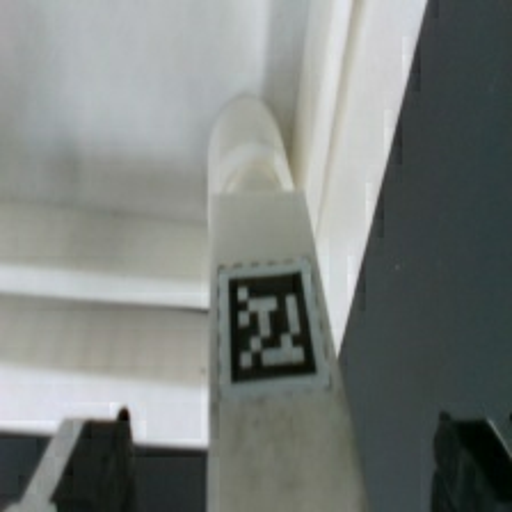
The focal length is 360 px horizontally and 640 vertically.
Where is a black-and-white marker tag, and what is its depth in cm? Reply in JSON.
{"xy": [273, 339], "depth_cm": 9.1}
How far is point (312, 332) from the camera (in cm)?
9.2
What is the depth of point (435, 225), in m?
0.186
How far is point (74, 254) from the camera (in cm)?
14.1
